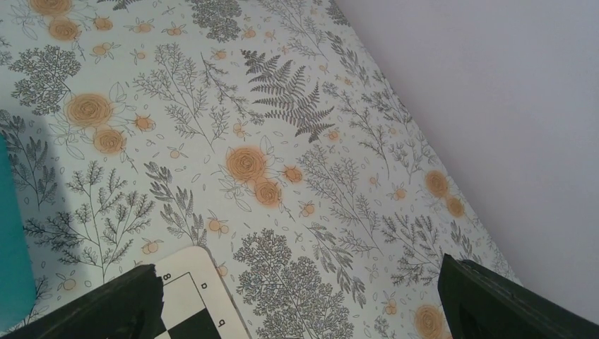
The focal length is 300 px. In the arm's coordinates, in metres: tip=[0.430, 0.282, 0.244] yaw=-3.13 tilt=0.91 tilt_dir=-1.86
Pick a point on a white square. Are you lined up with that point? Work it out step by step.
White square: at (184, 304)
Spot straight below the gripper: (227, 296)
Error right in the image ≈ -0.039 m
Error up in the image ≈ -0.008 m
Image right, in the arm's axes = (cos(yaw), sin(yaw)) = (cos(-3.13), sin(-3.13)) = (-1.000, -0.012)
Image up, in the arm's axes = (-sin(yaw), cos(yaw)) = (0.012, -1.000)
Move = error right · image right + error up · image up = -0.039 · (-1.000, -0.012) + (-0.008) · (0.012, -1.000) = (0.039, 0.008) m
Target = tip + move = (0.430, 0.282) + (0.039, 0.008) = (0.469, 0.290) m
Length of the move = √(0.039² + 0.008²) = 0.040 m
Lined up (within 0.02 m)? 0.040 ≥ 0.02, so no
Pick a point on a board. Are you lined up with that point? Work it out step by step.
Board: at (200, 316)
Spot straight below the gripper: (227, 296)
Error right in the image ≈ -0.022 m
Error up in the image ≈ -0.018 m
Image right, in the arm's axes = (cos(yaw), sin(yaw)) = (cos(-3.13), sin(-3.13)) = (-1.000, -0.012)
Image up, in the arm's axes = (-sin(yaw), cos(yaw)) = (0.012, -1.000)
Move = error right · image right + error up · image up = -0.022 · (-1.000, -0.012) + (-0.018) · (0.012, -1.000) = (0.022, 0.018) m
Target = tip + move = (0.430, 0.282) + (0.022, 0.018) = (0.452, 0.300) m
Length of the move = √(0.022² + 0.018²) = 0.028 m
Lined up (within 0.02 m)? 0.028 ≥ 0.02, so no
